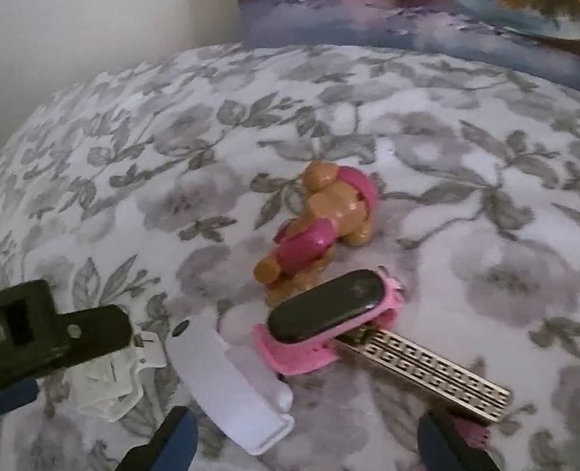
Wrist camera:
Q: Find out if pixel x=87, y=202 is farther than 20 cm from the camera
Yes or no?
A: yes
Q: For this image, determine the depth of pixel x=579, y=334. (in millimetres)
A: Pixel x=579, y=334 appears at a camera distance of 137 mm.
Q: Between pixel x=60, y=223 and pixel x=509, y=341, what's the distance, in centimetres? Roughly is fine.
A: distance from pixel x=60, y=223 to pixel x=509, y=341 is roughly 35 cm
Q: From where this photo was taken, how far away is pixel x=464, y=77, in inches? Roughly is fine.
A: From where the picture was taken, pixel x=464, y=77 is about 11 in away.
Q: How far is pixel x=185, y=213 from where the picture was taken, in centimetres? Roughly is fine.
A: The range from the camera to pixel x=185, y=213 is 24 cm.
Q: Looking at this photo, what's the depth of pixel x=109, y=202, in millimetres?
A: Along the camera's viewing axis, pixel x=109, y=202 is 278 mm out.
